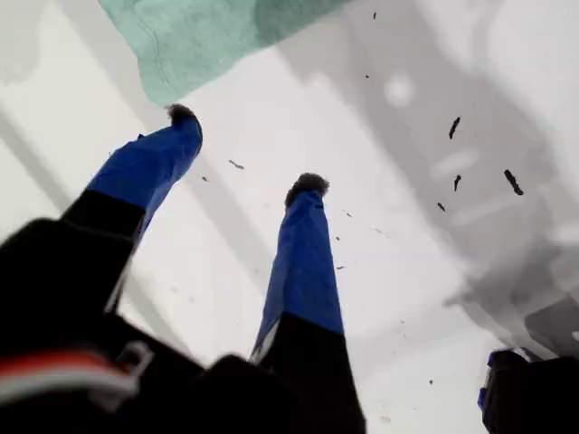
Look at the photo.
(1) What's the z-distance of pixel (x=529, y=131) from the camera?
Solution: 19.9 cm
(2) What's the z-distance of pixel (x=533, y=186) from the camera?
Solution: 21.3 cm
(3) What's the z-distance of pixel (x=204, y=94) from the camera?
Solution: 25.8 cm
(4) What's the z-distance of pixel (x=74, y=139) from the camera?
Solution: 32.6 cm
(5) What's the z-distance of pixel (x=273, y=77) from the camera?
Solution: 23.3 cm
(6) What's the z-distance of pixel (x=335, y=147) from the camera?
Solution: 24.3 cm
